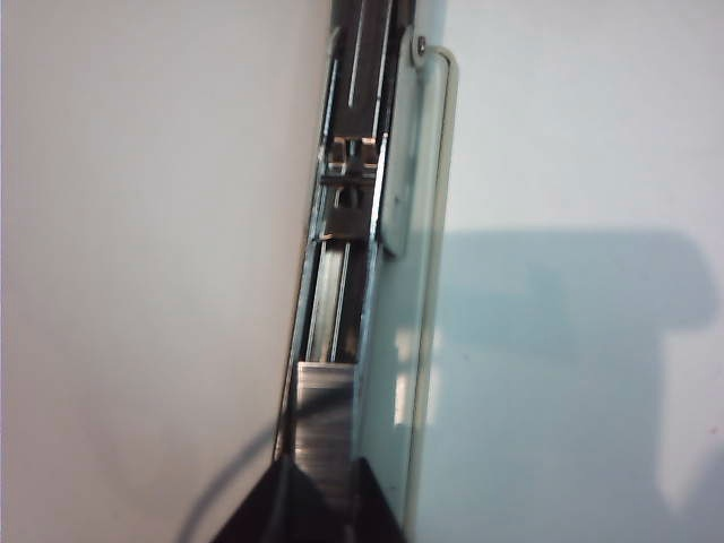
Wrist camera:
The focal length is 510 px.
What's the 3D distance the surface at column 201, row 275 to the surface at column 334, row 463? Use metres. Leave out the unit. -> 0.073
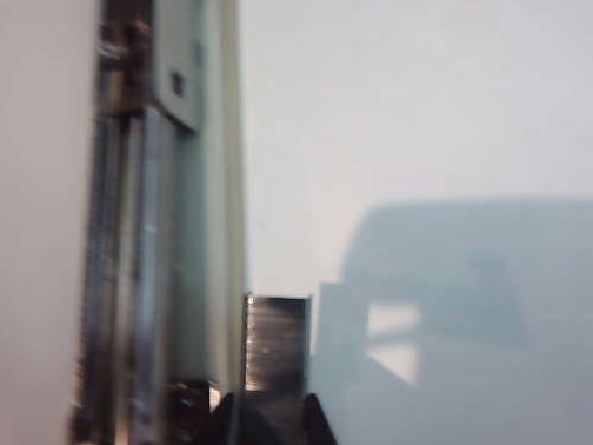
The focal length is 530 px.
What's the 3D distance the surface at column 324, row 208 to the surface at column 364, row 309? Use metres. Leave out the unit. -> 0.029
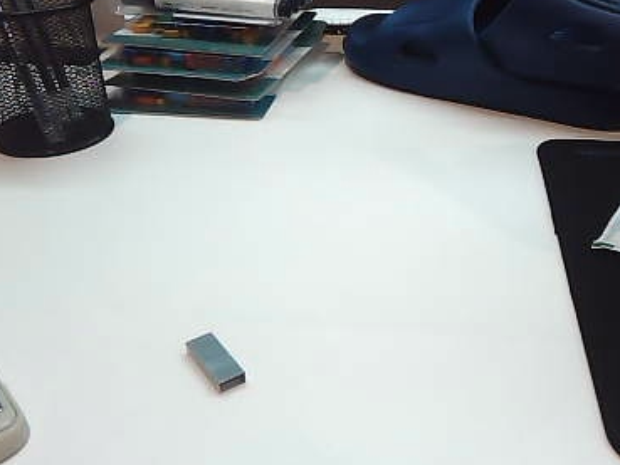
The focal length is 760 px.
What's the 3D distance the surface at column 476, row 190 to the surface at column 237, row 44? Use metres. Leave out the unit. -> 0.232
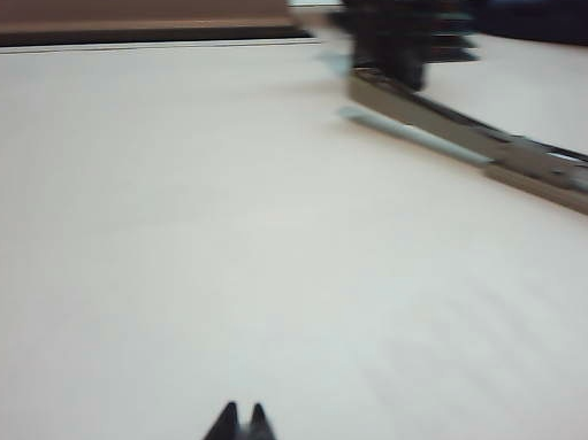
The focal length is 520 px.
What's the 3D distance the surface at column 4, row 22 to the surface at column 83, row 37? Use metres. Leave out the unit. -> 0.103
